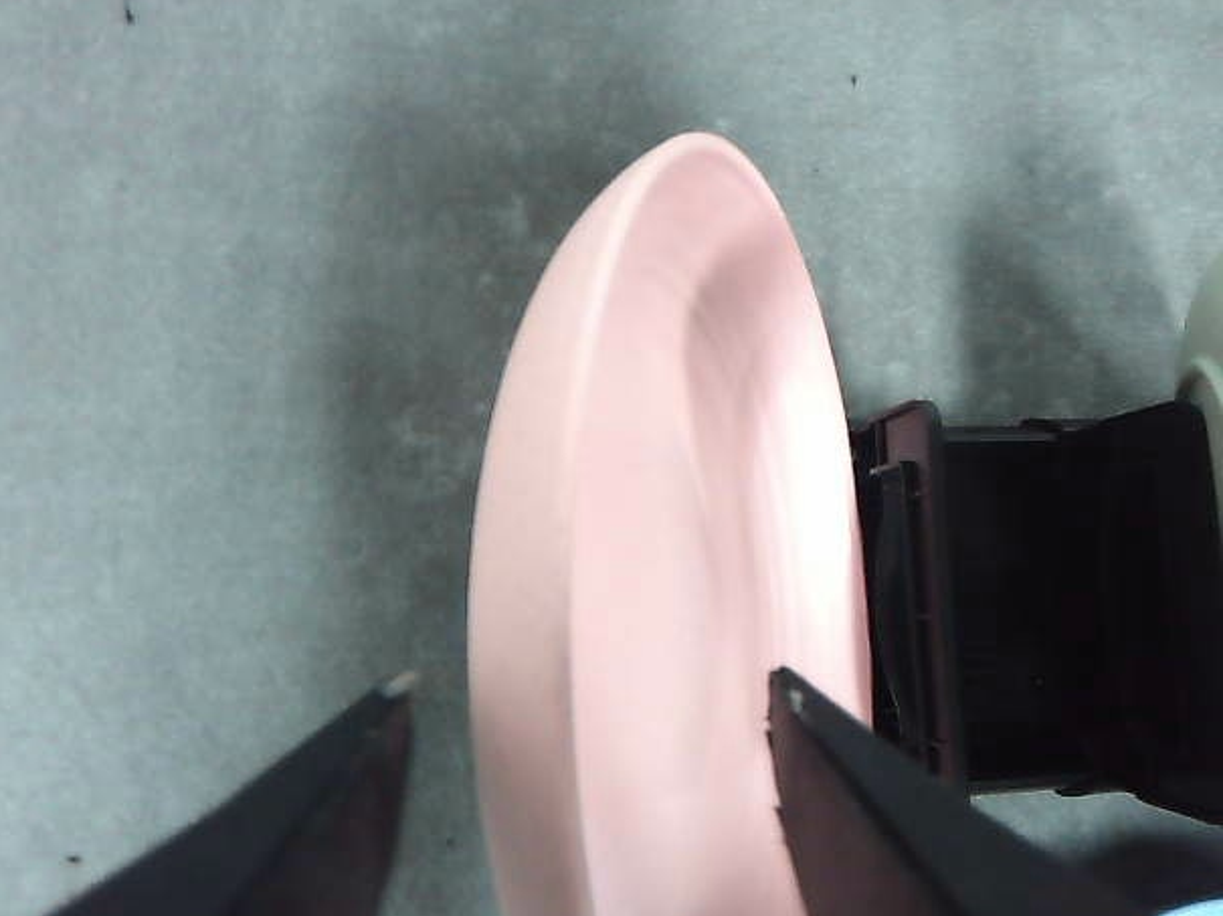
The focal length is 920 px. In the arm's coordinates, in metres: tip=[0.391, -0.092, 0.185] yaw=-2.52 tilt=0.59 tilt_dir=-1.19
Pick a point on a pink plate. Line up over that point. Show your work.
Pink plate: at (668, 524)
Where the gripper would land: (598, 700)
Offset right in the picture ≈ 0.032 m
Offset up in the picture ≈ 0.040 m
Picture right, in the arm's axes = (cos(yaw), sin(yaw)) = (cos(-2.52), sin(-2.52)) = (-0.813, -0.582)
Picture up, in the arm's axes = (-sin(yaw), cos(yaw)) = (0.582, -0.813)
Move = offset right × picture right + offset up × picture up = 0.032 × (-0.813, -0.582) + 0.040 × (0.582, -0.813) = (-0.003, -0.051) m
Target = tip + move = (0.391, -0.092) + (-0.003, -0.051) = (0.388, -0.143) m
Length of the move = √((-0.003)² + (-0.051)²) = 0.051 m
Already lined up (within 0.02 m)? 0.051 ≥ 0.02, so no
